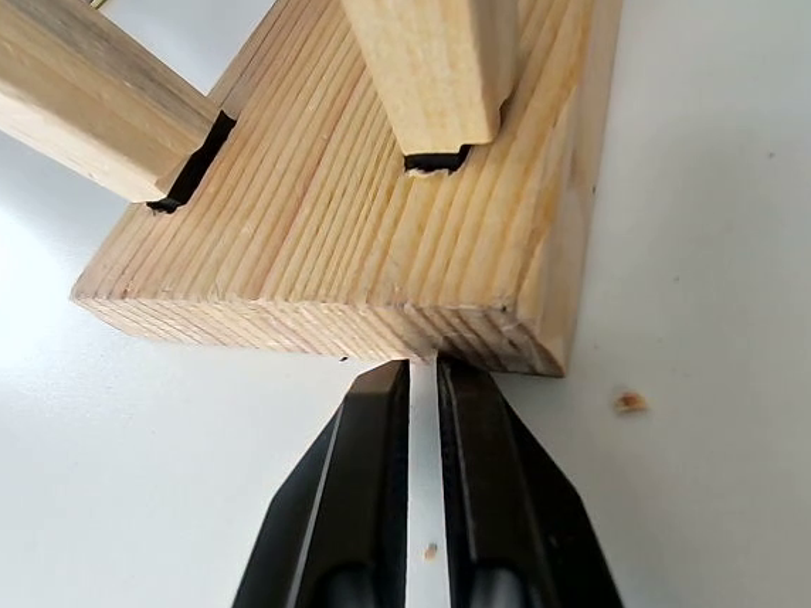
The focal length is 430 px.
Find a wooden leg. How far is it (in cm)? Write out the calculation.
Location: (91, 87)
Edge pixels: (26, 142), (98, 13)
Apparent size = sqrt((98 - 26)**2 + (142 - 13)**2) = 148 px
Actual size ~ 3.8 cm
Depth = focal length * actual size / apparent size = 430 * 3.8 / 148 = 11.0 cm
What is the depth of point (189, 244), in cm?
11.9
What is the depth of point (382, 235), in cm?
8.8
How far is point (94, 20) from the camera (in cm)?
10.7
